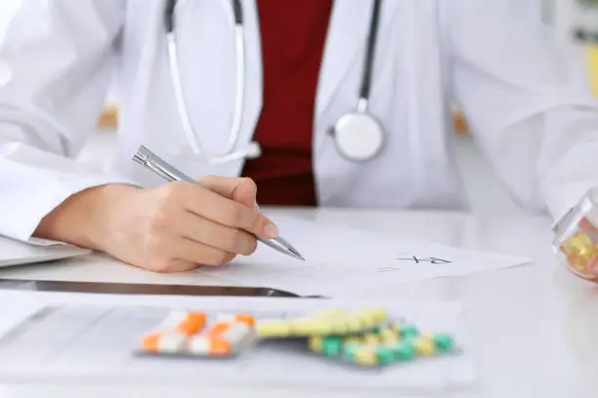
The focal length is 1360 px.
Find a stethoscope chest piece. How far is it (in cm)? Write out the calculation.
Location: (358, 137)
Edges: (336, 123), (380, 149)
Size in pixels = sqrt((380 - 336)^2 + (149 - 123)^2) = 51 px
Physical size: about 4.6 cm
Distance from the camera = focal length * physical size / size in pixels = 1360 * 4.6 / 51 = 122.7 cm
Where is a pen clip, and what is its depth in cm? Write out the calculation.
Location: (152, 163)
Edges: (137, 150), (175, 180)
Size in pixels = sqrt((175 - 137)^2 + (180 - 150)^2) = 48 px
Physical size: about 3.2 cm
Distance from the camera = focal length * physical size / size in pixels = 1360 * 3.2 / 48 = 90.7 cm
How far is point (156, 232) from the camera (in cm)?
89.4
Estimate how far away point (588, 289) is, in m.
0.88
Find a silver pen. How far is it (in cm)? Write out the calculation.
Location: (180, 177)
Edges: (137, 151), (303, 258)
Size in pixels = sqrt((303 - 137)^2 + (258 - 151)^2) = 197 px
Physical size: about 13.3 cm
Distance from the camera = focal length * physical size / size in pixels = 1360 * 13.3 / 197 = 91.8 cm
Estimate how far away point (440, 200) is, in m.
1.30
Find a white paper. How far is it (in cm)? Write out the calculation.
Location: (353, 261)
Edges: (197, 270), (526, 258)
Size in pixels = sqrt((526 - 197)^2 + (270 - 258)^2) = 329 px
Physical size: about 22.5 cm
Distance from the camera = focal length * physical size / size in pixels = 1360 * 22.5 / 329 = 93.0 cm
